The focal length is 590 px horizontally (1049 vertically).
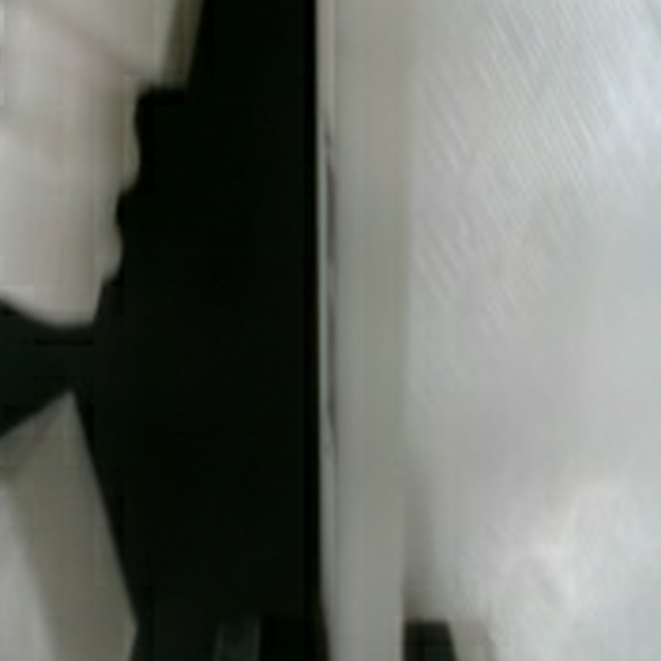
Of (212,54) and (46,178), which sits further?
(212,54)

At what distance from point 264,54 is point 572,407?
0.072 meters

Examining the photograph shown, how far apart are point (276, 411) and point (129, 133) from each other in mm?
40

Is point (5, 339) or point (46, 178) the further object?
point (5, 339)

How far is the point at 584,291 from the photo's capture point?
0.118 metres

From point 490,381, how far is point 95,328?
7.6cm

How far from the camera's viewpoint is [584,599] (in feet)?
0.410

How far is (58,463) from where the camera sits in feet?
0.326

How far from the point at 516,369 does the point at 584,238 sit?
1.9 centimetres

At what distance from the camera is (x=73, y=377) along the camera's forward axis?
0.110m

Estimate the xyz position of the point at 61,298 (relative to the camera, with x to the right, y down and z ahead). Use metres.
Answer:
(-0.041, -0.003, 0.088)

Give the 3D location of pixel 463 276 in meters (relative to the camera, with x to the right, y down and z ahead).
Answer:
(0.026, -0.006, 0.115)

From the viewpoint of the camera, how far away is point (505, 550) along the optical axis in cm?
12.2

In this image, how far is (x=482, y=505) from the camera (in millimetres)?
121

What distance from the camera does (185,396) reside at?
0.370ft

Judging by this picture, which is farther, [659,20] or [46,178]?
[659,20]

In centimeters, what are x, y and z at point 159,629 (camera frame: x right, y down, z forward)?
(-3.4, 3.3, 11.6)

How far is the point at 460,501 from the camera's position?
120mm

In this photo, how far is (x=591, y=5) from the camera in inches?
4.39

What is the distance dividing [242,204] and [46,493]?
0.043 m

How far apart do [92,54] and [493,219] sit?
73 mm
